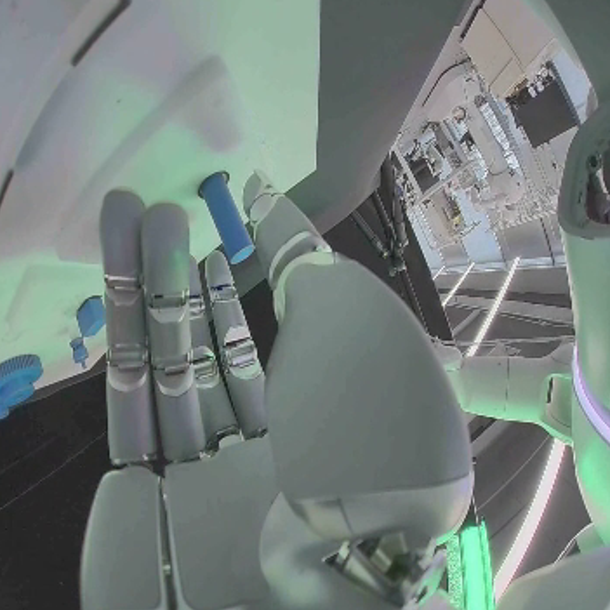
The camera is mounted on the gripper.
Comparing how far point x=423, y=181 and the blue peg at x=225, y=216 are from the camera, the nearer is the blue peg at x=225, y=216.
